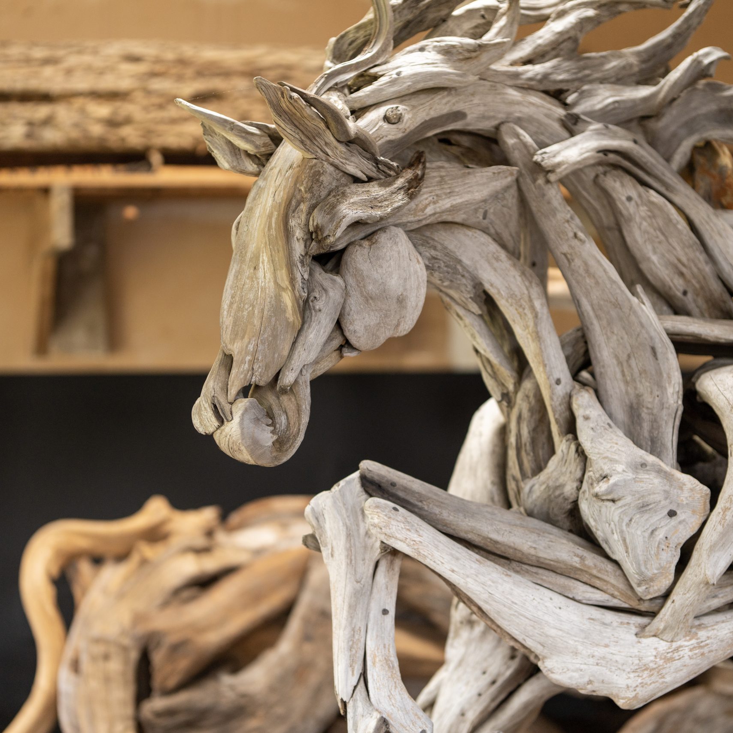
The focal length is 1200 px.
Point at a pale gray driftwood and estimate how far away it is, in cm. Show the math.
Pixel: (570, 623)
Endpoints: (369, 524), (702, 669)
Size in pixels = sqrt((702 - 369)^2 + (669 - 524)^2) = 363 px
True size ≈ 39.6 cm
Depth = focal length * true size / size in pixels = 1200 * 39.6 / 363 = 130.9 cm
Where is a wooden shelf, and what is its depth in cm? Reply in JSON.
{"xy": [85, 181], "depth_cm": 217.9}
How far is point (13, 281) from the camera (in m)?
2.24
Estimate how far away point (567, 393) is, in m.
1.39
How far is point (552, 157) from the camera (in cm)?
137.8
